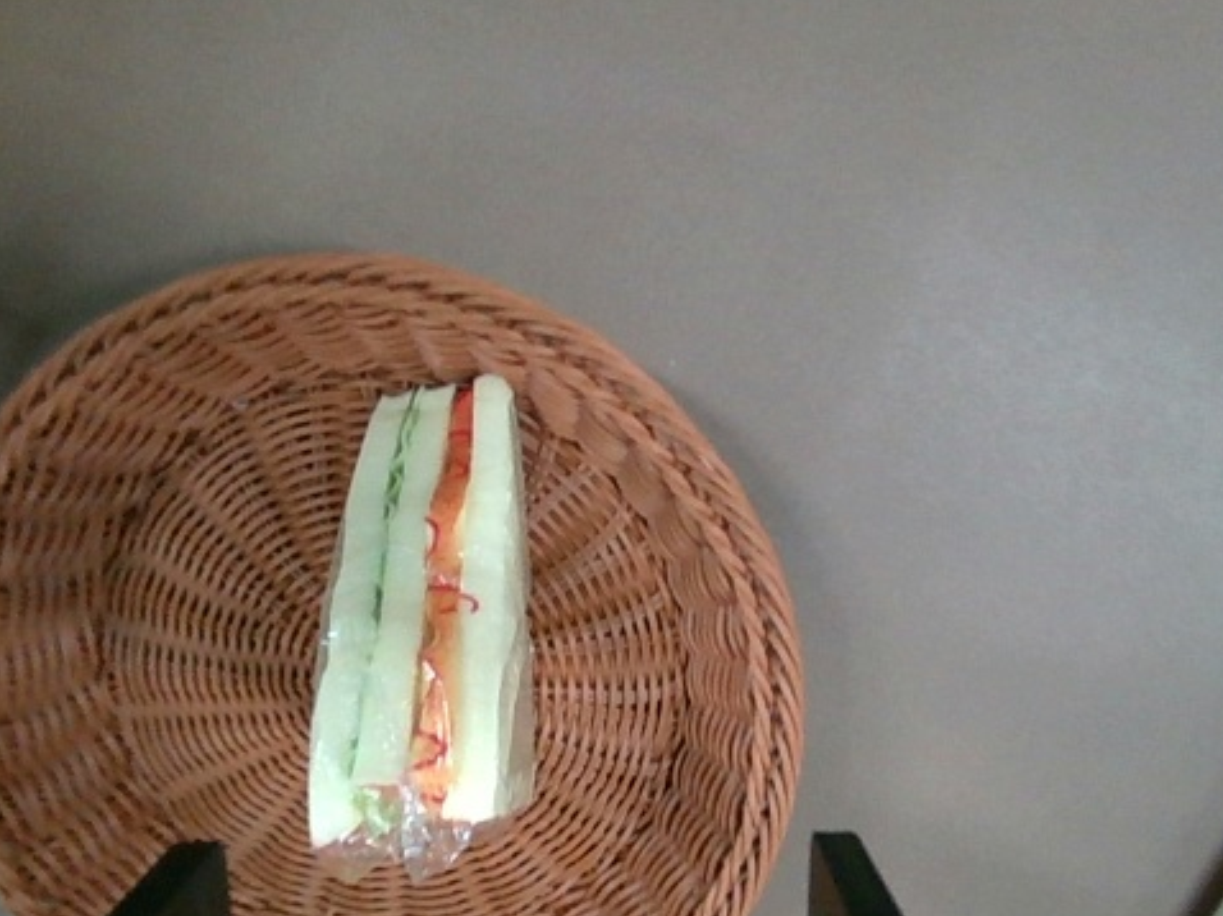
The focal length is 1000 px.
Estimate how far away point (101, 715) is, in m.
0.367
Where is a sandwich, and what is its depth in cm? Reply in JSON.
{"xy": [423, 630], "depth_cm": 26.9}
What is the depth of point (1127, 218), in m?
0.334
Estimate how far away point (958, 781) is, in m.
0.376
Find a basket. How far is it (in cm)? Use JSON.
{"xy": [113, 566], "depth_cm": 35.6}
